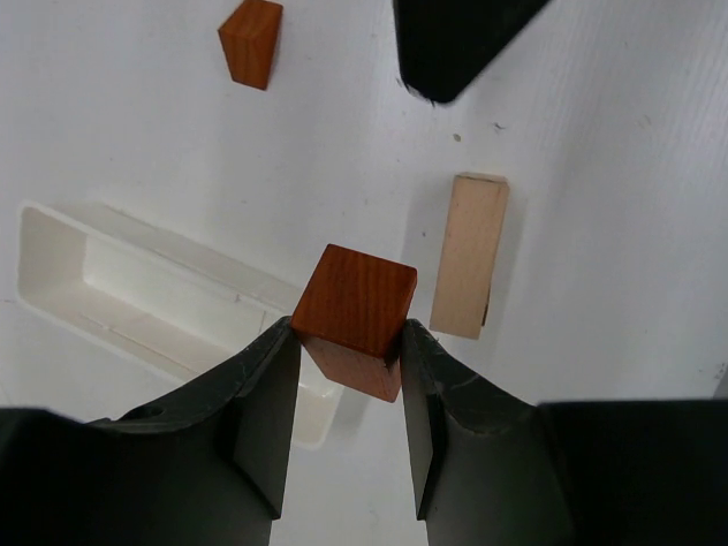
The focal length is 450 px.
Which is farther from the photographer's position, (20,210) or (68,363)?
(68,363)

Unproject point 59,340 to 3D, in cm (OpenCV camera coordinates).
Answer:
(-31.6, 7.0, 46.3)

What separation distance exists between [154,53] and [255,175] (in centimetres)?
12.4

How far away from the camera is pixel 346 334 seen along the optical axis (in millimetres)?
127

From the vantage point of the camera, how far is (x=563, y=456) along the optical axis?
0.107 ft

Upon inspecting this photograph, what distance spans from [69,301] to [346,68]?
310 mm

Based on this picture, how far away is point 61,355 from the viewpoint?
46.7cm

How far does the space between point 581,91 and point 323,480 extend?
14.77 inches

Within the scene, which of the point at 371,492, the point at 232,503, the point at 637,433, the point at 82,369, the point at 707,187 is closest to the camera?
the point at 637,433

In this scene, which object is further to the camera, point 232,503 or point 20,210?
point 20,210

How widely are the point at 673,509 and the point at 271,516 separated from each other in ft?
0.308

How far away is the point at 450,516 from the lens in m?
0.070

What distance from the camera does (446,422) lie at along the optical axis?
6.8 cm

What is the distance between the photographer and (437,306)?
263mm

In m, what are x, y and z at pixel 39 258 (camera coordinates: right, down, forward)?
(-0.275, -0.012, 0.380)

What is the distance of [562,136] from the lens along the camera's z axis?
11.35 inches

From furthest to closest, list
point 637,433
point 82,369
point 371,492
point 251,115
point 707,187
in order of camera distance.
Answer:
point 82,369 > point 371,492 > point 251,115 > point 707,187 > point 637,433

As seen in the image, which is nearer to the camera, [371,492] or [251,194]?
[251,194]

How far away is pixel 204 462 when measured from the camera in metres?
0.062

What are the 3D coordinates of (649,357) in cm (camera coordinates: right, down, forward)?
(19.6, 5.8, 30.6)

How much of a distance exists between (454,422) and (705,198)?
29.5 cm

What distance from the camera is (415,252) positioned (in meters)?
0.335

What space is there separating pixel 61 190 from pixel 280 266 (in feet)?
0.742
